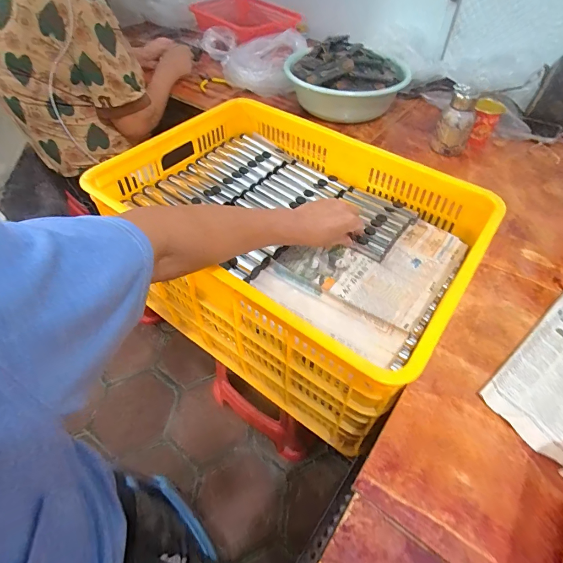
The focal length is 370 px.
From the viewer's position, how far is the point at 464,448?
1.352 ft

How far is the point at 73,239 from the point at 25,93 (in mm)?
687

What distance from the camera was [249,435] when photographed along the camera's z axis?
1.064m

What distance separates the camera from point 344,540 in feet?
1.199

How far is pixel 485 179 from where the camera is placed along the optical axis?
0.724 m

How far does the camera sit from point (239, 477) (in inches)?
39.81

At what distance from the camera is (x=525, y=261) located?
22.93 inches

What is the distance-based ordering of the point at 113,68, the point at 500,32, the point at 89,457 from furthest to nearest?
1. the point at 500,32
2. the point at 113,68
3. the point at 89,457

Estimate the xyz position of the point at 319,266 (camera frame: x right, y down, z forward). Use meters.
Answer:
(0.066, -0.027, 0.622)

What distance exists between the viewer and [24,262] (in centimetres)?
22.2

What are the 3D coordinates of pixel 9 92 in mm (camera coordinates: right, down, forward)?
(-550, -386, 754)

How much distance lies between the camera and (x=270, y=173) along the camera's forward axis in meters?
0.764

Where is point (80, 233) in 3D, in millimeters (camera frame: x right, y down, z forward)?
(-154, -38, 289)

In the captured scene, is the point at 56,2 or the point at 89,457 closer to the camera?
the point at 89,457

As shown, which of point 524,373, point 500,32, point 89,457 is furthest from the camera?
point 500,32

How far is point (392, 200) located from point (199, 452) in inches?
33.36

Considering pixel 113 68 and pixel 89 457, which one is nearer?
pixel 89 457

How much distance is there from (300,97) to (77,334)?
2.620 ft

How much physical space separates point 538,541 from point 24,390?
1.523 feet

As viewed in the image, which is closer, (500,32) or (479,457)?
(479,457)

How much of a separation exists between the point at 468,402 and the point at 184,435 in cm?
86.1

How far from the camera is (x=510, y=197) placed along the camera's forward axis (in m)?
0.686

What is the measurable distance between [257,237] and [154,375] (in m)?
0.846
